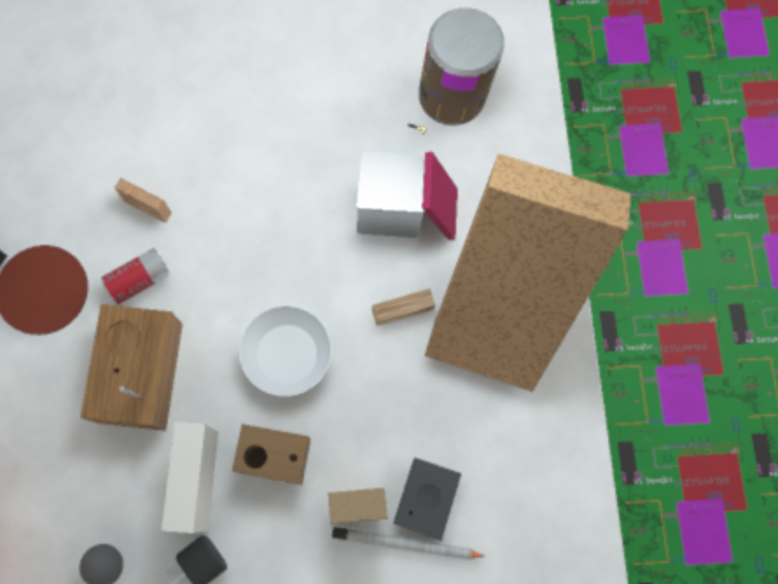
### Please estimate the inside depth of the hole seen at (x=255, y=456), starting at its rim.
37 millimetres.

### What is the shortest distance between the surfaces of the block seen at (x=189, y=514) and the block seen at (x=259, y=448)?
23 millimetres.

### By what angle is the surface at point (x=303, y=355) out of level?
0 degrees.

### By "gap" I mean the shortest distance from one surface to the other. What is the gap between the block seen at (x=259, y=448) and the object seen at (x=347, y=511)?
29 millimetres.

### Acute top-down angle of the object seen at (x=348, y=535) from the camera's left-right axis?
8 degrees.

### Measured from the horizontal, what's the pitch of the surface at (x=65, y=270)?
0 degrees.

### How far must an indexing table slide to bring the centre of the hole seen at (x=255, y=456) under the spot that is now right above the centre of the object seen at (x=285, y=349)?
107 millimetres.

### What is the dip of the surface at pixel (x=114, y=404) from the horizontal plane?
0 degrees.

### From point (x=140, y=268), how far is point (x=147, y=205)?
65 millimetres.

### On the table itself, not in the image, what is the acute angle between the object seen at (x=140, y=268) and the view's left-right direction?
32 degrees.

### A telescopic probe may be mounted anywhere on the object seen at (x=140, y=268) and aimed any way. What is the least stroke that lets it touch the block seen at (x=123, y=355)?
10 millimetres.

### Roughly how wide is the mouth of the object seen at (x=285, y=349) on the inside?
88 millimetres.

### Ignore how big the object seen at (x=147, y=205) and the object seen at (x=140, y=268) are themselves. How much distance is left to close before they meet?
33 millimetres.

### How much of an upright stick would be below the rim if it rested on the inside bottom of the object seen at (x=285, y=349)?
23 millimetres.

